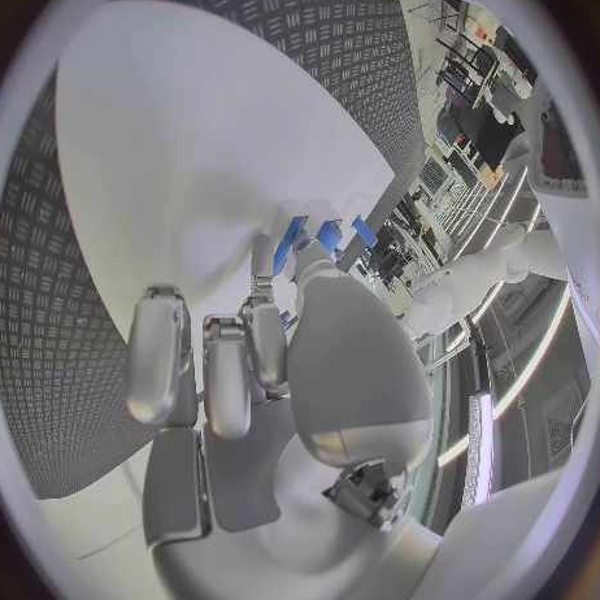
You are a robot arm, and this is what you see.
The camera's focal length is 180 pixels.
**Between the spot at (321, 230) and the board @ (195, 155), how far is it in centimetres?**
Around 11.1 centimeters

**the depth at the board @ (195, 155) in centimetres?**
Around 5.2 centimeters

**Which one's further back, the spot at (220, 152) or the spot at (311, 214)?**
The spot at (311, 214)

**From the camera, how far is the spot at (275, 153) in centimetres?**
Around 8.1 centimeters

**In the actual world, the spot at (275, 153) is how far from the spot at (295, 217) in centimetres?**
Around 4.2 centimeters

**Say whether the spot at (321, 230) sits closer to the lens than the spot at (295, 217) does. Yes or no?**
No

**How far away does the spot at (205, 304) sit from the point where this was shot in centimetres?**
Around 12.6 centimeters

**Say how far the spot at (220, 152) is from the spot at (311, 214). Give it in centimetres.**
Around 8.5 centimeters

